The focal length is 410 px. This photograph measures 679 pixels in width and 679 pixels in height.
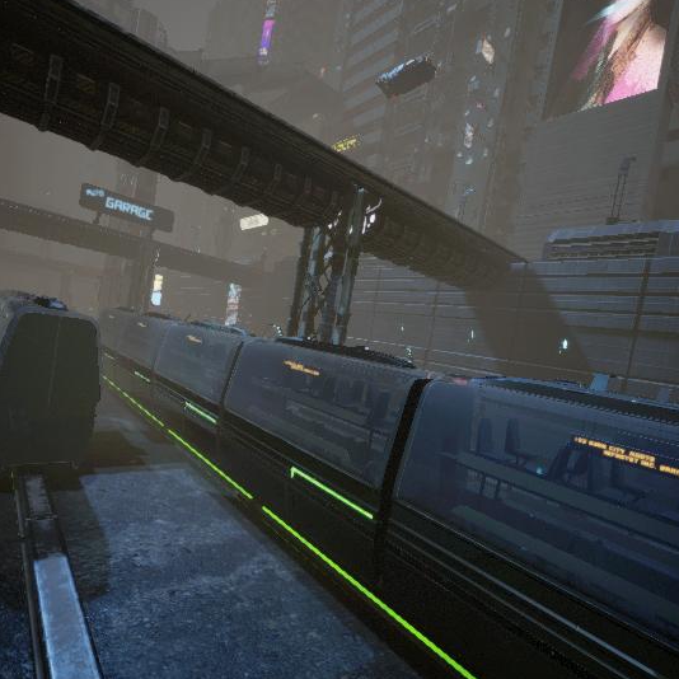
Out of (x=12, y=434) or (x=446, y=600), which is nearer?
(x=446, y=600)

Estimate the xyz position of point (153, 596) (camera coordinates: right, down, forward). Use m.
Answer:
(-4.25, 5.88, 8.84)

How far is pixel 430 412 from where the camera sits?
9.04m

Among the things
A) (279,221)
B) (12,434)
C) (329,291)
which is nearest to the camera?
(12,434)

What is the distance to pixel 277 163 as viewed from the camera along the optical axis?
1457 cm

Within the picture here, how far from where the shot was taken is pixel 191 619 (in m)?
8.37

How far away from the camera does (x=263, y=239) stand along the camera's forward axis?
72.7 metres

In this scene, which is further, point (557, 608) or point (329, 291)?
point (329, 291)

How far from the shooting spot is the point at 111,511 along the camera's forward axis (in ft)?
40.2

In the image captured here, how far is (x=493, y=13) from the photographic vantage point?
147ft

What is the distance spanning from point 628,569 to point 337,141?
6315cm

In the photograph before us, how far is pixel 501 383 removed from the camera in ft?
27.6

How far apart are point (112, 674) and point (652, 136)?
137ft

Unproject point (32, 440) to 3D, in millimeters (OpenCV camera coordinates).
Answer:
(-9469, 3128, 12009)

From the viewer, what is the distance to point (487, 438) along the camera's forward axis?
26.9ft

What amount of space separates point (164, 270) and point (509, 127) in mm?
61480

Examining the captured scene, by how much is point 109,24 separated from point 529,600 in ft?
49.6

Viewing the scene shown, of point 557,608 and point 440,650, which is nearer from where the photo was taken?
point 557,608

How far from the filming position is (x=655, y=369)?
20176 millimetres

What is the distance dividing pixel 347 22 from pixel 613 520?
242 ft

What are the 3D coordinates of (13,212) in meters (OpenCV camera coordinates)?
(-26.70, -10.28, 32.65)

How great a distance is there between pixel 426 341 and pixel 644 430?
13753 millimetres

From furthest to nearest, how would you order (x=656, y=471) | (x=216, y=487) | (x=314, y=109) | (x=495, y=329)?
1. (x=314, y=109)
2. (x=495, y=329)
3. (x=216, y=487)
4. (x=656, y=471)
